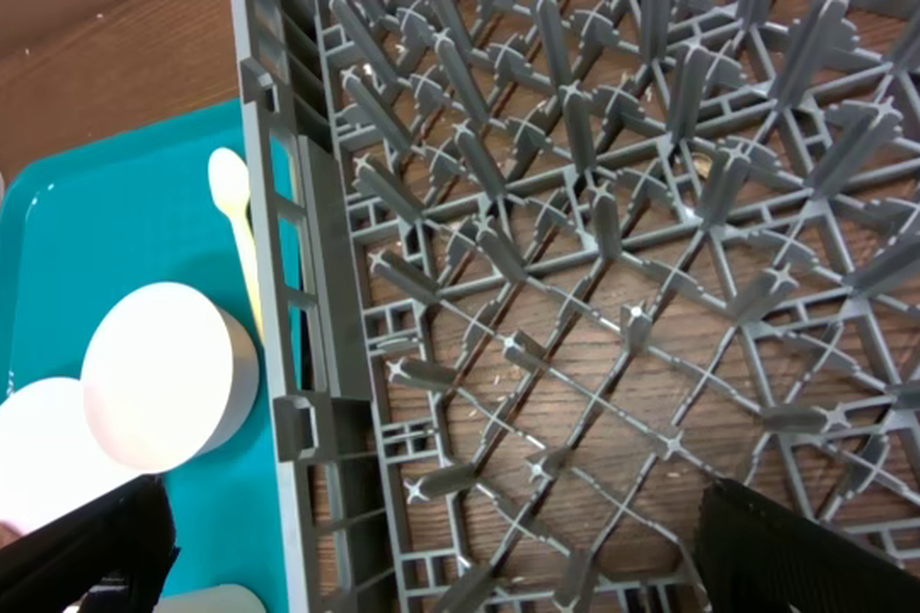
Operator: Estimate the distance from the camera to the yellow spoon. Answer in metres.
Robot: 0.401
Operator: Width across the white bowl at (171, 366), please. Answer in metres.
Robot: 0.116
